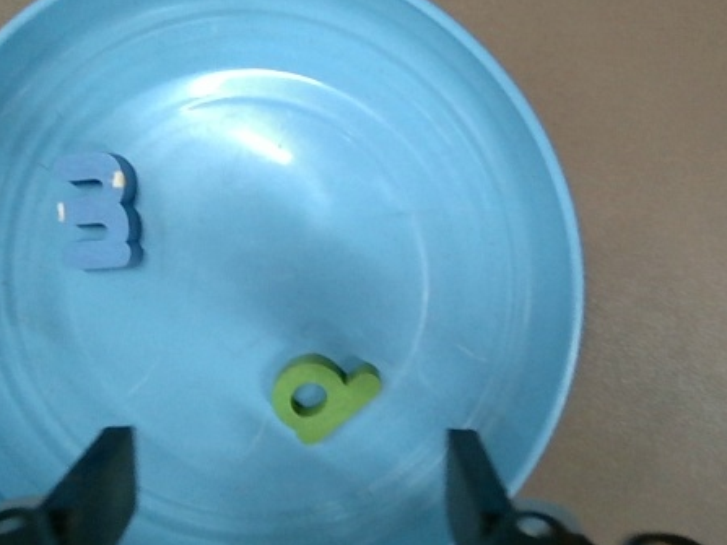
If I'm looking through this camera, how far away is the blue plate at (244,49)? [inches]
7.3
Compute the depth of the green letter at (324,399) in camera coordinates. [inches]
8.0
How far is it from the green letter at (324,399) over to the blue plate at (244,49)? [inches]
4.4
